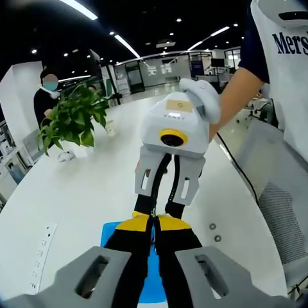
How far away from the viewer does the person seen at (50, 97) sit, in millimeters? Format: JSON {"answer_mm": 1002}
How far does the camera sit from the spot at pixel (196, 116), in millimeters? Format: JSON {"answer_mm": 115}
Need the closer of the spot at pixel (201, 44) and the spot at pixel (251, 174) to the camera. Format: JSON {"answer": "spot at pixel (251, 174)"}
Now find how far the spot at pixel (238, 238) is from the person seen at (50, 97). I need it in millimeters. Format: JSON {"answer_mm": 1665}
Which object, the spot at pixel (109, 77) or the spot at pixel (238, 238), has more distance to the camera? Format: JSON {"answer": "spot at pixel (109, 77)"}
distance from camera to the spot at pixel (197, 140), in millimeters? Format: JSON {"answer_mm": 126}
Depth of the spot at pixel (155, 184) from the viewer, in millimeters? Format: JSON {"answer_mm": 164}
